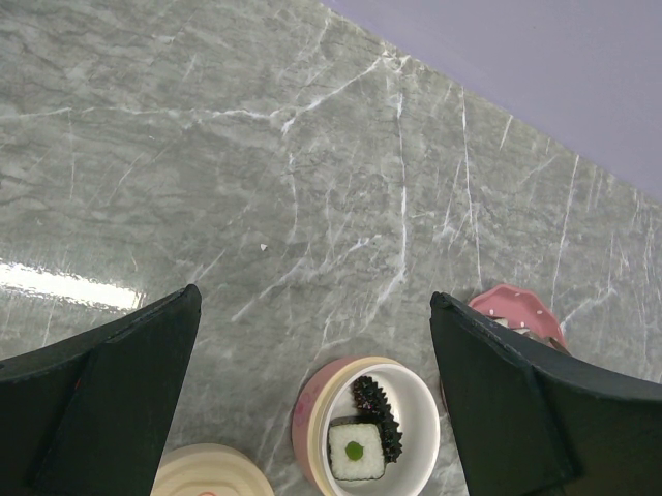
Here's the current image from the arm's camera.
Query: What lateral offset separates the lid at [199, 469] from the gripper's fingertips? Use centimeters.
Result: 8.3 cm to the left
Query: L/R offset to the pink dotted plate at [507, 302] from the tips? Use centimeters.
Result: 20.7 cm to the right
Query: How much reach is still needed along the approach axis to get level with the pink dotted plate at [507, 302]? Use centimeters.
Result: 16.9 cm
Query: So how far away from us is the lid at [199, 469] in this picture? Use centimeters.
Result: 27.5 cm
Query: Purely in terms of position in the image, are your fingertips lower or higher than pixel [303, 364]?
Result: higher
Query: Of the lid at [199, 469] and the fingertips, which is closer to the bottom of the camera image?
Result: the lid at [199, 469]
